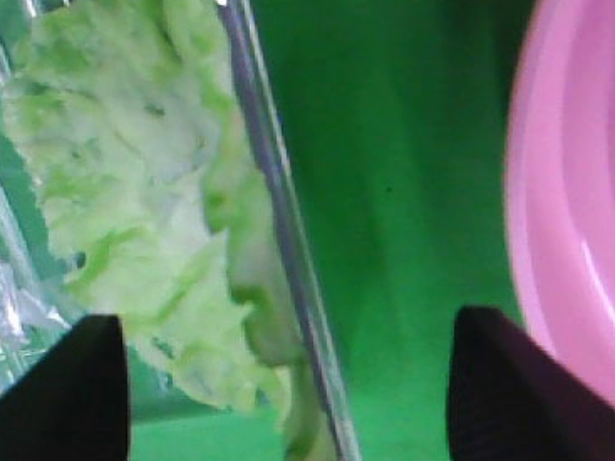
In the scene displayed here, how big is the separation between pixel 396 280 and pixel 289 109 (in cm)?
4.6

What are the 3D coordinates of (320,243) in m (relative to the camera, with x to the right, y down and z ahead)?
(0.003, 0.003, 0.182)

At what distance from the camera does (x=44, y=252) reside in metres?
0.186

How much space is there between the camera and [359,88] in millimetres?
166

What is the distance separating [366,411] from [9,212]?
95 millimetres

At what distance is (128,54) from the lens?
16.4cm

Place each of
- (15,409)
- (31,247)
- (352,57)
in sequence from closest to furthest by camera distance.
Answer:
1. (15,409)
2. (352,57)
3. (31,247)

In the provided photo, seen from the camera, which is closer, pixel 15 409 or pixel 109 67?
pixel 15 409

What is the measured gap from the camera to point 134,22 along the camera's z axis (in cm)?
16.0

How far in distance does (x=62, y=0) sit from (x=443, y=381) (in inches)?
4.68

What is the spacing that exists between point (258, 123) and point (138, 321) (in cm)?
5.5

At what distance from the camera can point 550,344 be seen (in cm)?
15.3

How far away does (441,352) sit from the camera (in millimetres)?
193

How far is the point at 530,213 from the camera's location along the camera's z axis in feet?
0.480

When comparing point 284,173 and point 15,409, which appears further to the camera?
point 284,173

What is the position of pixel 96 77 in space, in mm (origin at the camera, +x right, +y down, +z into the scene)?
(-43, -31, 167)

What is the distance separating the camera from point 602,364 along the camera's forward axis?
0.166 m

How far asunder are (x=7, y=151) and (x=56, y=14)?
0.110 ft

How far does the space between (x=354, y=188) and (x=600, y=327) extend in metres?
0.055

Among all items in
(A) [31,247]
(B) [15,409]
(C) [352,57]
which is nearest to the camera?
(B) [15,409]

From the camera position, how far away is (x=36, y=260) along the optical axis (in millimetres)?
187

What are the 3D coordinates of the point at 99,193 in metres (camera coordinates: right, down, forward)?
(-0.045, -0.008, 0.179)

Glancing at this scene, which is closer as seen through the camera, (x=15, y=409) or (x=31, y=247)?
(x=15, y=409)
